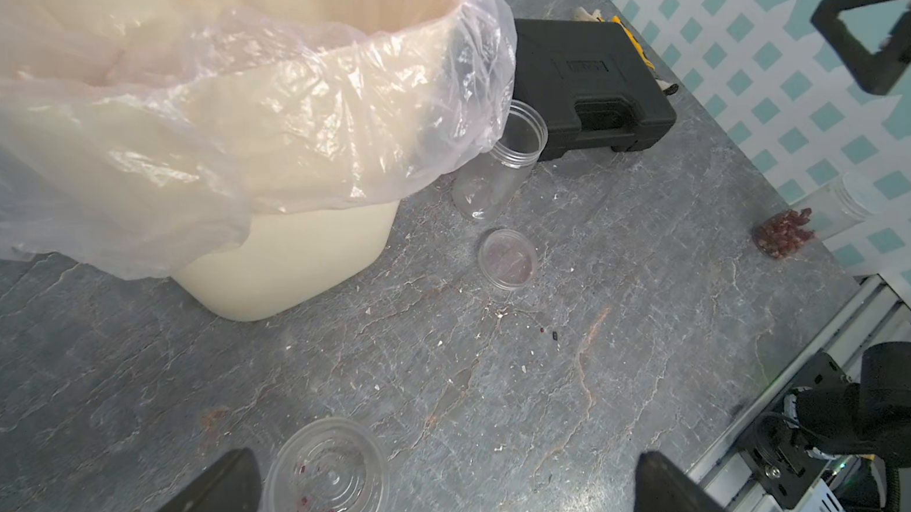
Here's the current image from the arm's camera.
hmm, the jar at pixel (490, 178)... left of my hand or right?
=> right
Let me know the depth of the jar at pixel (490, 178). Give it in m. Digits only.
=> 0.388
